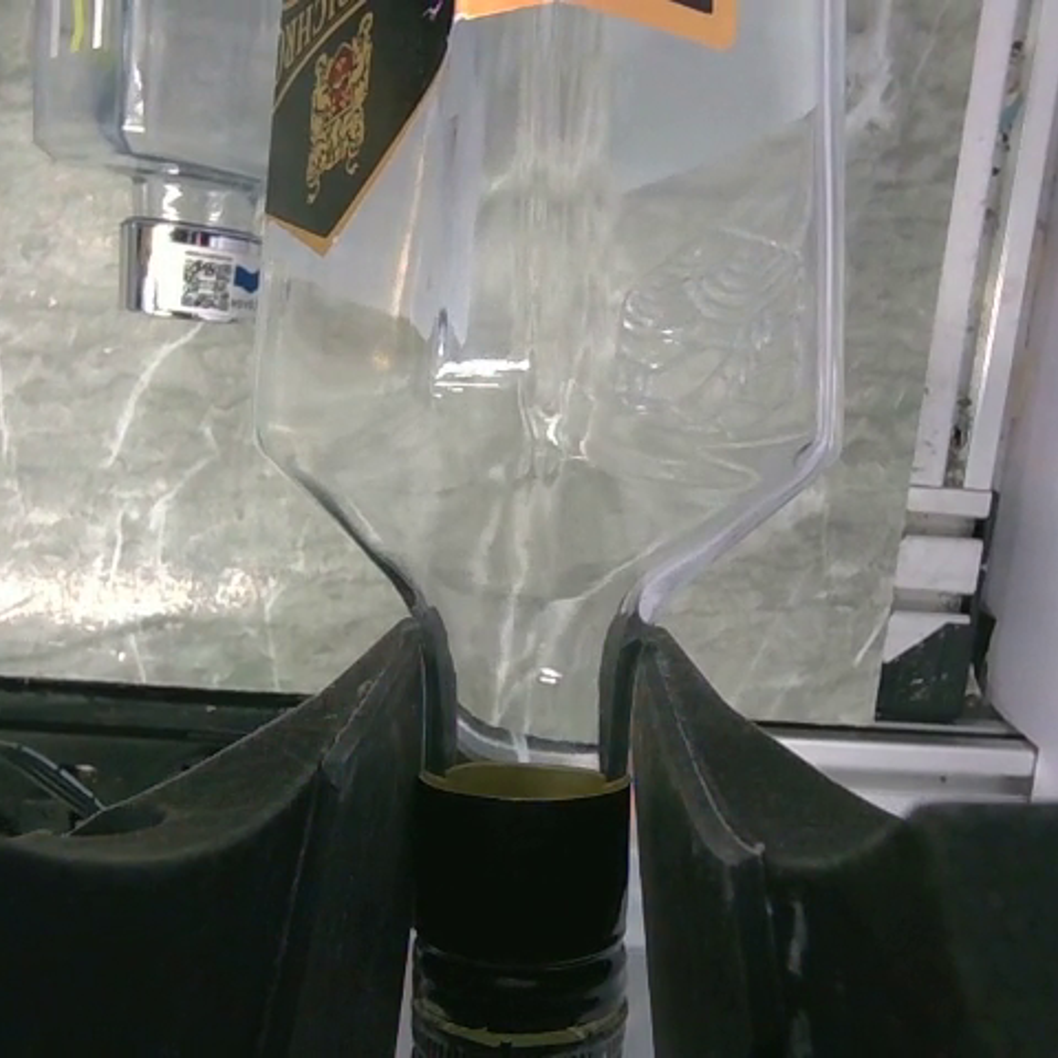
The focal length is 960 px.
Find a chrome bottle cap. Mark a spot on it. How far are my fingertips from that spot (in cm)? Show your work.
Where the fingertips would meet: at (531, 645), depth ~ 14.9 cm
Chrome bottle cap: at (190, 265), depth ~ 22.7 cm
Ahead = object depth - fingertip depth = 22.7 - 14.9 = 7.8 cm
Right of the fingertips ~ -8.4 cm
Down from the fingertips ~ -8.0 cm
Total distance = sqrt(ahead**2 + right**2 + down**2) = sqrt(7.8**2 + (-8.4)**2 + (-8.0)**2) = 14.0 cm
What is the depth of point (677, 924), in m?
0.084
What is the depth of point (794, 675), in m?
0.349
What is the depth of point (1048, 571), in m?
0.353
